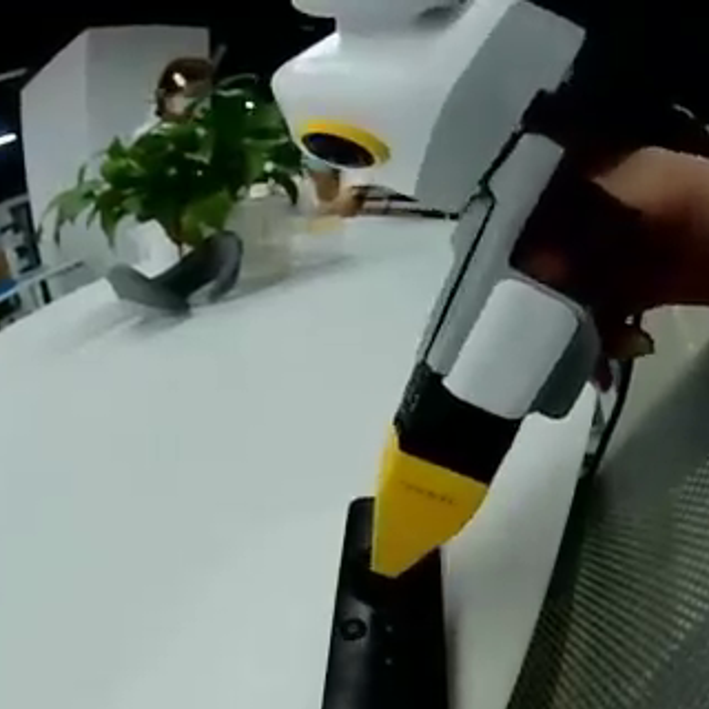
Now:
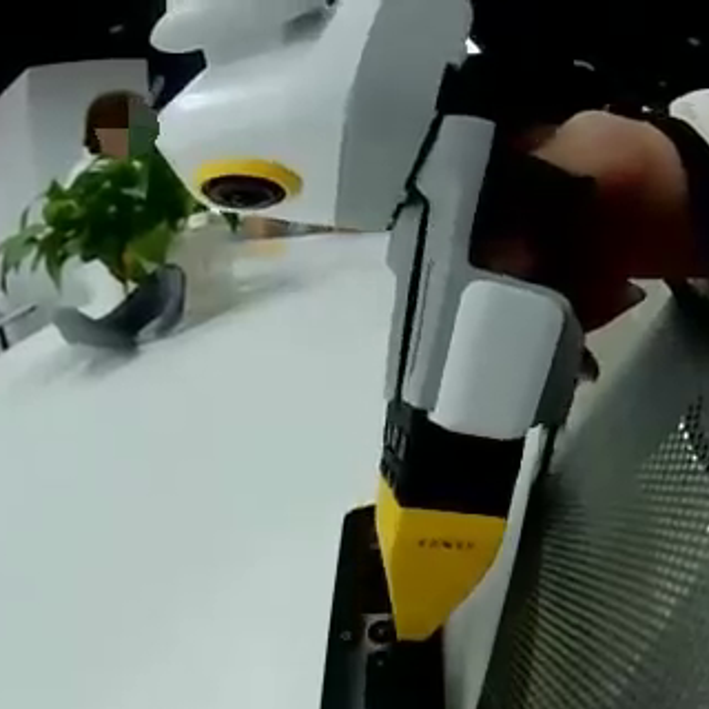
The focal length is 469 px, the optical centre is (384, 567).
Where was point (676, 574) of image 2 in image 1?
[707, 589]
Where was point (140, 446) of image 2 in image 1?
[186, 406]
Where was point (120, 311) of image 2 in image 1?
[173, 272]
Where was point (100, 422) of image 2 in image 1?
[147, 379]
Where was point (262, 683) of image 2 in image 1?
[293, 650]
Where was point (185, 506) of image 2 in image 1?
[228, 469]
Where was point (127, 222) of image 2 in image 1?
[187, 186]
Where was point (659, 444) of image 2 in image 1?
[705, 460]
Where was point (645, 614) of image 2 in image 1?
[673, 627]
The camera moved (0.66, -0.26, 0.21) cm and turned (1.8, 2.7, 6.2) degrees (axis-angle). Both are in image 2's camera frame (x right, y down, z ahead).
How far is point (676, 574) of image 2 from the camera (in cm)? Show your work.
Match in image 1: (707, 589)
Lens distortion: too large to triangulate
Depth ≈ 13.0 cm
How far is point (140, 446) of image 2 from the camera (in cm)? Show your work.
Match in image 1: (186, 406)
Lens distortion: too large to triangulate
Depth ≈ 27.5 cm
